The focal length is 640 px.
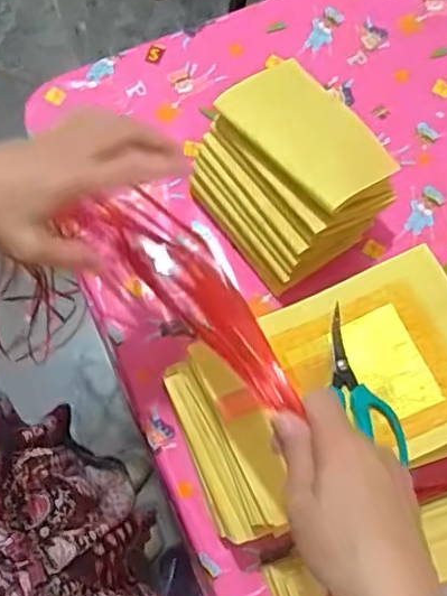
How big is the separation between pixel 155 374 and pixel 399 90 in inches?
16.74

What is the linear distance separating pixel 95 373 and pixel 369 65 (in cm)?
89.3

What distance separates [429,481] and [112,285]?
1.227 feet

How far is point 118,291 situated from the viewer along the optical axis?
673 mm

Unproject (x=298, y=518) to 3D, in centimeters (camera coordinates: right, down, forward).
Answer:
(3.6, 10.9, 31.5)

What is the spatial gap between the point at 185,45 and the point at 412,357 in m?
0.446

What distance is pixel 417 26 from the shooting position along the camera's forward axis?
79.5 cm

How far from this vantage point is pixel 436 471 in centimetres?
64.9

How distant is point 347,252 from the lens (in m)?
0.718

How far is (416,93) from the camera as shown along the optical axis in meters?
0.770

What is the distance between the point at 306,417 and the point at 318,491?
0.052 meters

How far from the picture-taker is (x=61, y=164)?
410 millimetres

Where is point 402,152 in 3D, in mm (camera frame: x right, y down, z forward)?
(193, -157, 747)

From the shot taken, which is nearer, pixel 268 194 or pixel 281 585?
pixel 281 585

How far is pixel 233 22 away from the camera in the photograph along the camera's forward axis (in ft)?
2.540

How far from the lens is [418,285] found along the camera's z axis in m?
0.565

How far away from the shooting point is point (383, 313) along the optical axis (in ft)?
1.859

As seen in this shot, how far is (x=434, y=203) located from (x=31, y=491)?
52.4 centimetres

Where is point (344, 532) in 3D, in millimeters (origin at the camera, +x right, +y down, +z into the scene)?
(56, 111, 303)
